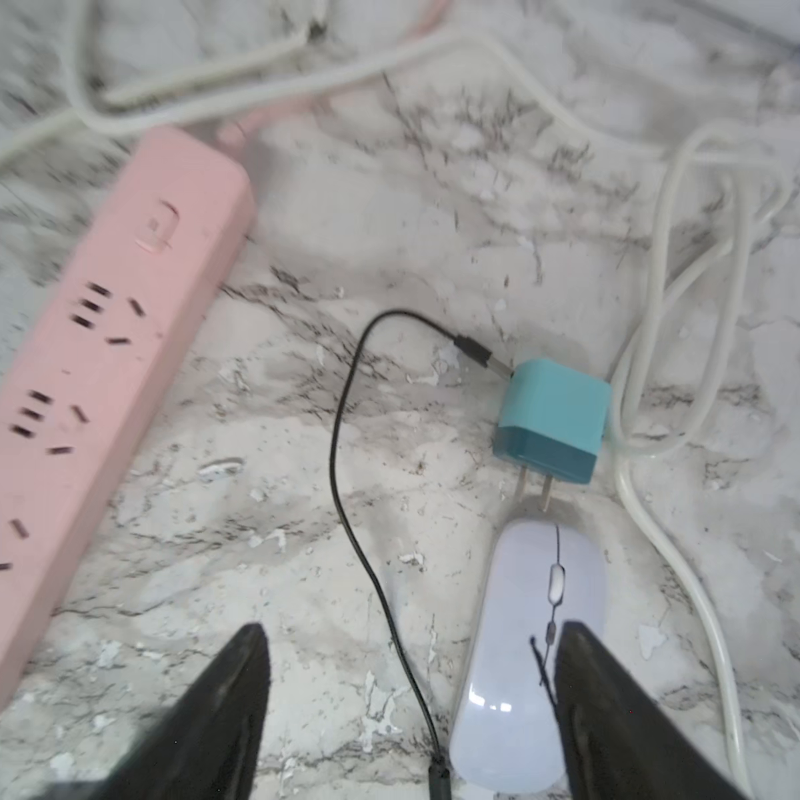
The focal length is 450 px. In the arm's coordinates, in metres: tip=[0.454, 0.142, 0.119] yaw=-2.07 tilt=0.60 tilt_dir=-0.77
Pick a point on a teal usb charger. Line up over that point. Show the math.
Teal usb charger: pixel (550, 431)
Spot straight below the gripper: (358, 547)
Error right in the image: about 0.078 m
Error up in the image: about 0.048 m
Image right, in the arm's axes = (cos(yaw), sin(yaw)) = (cos(-2.07), sin(-2.07)) = (-0.479, -0.878)
Image up, in the arm's axes = (-sin(yaw), cos(yaw)) = (0.878, -0.479)
Move = error right * image right + error up * image up = 0.078 * (-0.479, -0.878) + 0.048 * (0.878, -0.479) = (0.005, -0.091) m
Goal = tip + move = (0.454, 0.142) + (0.005, -0.091) = (0.459, 0.051) m
Distance to move = sqrt(0.005^2 + (-0.091)^2) = 0.091 m
Lined up before the move (within 0.02 m)? 0.091 >= 0.02, so no
